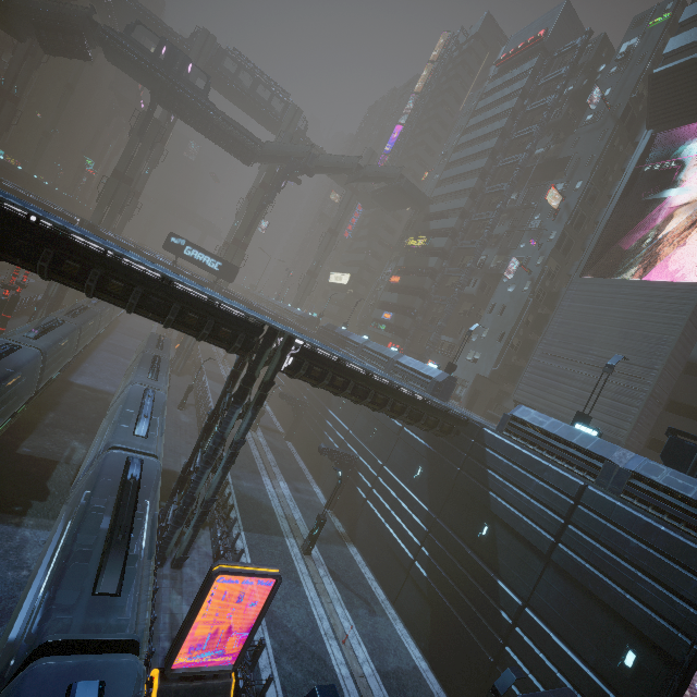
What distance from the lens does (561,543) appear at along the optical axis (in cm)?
1524

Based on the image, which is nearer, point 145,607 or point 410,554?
point 145,607

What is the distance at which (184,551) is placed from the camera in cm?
1595

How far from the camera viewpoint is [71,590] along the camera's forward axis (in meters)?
9.23

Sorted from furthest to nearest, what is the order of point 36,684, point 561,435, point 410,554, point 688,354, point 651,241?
point 651,241
point 688,354
point 410,554
point 561,435
point 36,684

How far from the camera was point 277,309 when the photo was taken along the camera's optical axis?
65.8 meters

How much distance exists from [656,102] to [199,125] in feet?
152

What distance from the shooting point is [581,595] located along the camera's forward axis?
46.2ft

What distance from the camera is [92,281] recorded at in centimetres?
1182

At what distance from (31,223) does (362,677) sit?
70.3ft

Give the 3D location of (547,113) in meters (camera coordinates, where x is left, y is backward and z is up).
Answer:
(-24.17, -42.38, 28.54)

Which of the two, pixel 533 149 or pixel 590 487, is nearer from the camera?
pixel 590 487

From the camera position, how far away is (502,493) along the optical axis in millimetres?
17984

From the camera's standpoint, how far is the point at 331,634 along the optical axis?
16.7m

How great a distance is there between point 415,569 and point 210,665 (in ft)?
40.8

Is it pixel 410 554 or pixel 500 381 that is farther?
pixel 500 381

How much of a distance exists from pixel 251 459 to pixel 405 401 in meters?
17.6

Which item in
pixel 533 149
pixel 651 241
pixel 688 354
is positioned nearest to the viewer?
pixel 688 354

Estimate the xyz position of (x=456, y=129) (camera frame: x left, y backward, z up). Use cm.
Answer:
(-1870, -6012, 3786)

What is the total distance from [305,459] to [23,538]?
22.7 m

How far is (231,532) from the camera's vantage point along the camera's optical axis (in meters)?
20.2

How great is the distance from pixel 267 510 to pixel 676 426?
29.2 m

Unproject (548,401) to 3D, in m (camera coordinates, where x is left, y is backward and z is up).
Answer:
(-16.75, -29.20, -4.43)
